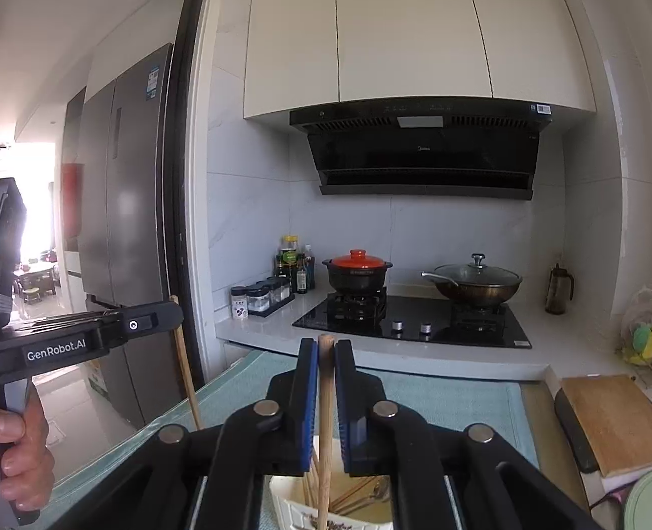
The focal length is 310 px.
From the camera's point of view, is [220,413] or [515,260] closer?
[220,413]

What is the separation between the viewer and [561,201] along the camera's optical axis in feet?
3.258

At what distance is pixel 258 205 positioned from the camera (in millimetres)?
1202

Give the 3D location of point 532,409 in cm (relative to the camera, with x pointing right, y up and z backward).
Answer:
(48.0, -33.5, -54.0)

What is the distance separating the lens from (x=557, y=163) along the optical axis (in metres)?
0.971

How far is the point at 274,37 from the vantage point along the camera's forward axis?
0.939m

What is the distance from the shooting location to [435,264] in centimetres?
125.1

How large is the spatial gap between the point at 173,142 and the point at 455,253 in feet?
3.731

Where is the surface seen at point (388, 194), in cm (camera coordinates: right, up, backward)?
(26.7, 29.8, -127.3)

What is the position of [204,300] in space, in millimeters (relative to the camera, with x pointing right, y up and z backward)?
(-388, -115, -935)

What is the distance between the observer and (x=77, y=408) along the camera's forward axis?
1.445 metres

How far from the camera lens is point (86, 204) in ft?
3.886

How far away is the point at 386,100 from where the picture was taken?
2.833ft

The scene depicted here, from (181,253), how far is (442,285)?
0.824 meters

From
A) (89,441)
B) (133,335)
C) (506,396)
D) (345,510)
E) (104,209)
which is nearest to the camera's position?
(133,335)

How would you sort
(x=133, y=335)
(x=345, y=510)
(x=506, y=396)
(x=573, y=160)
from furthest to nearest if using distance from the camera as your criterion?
(x=573, y=160), (x=506, y=396), (x=345, y=510), (x=133, y=335)

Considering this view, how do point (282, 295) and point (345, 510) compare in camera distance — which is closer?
point (345, 510)

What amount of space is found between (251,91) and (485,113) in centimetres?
82.9

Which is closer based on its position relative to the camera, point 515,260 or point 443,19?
point 443,19

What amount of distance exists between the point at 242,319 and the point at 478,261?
0.820 meters

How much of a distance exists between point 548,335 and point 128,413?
2.005 metres

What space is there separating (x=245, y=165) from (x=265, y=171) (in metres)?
0.142

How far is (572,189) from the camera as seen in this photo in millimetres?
895
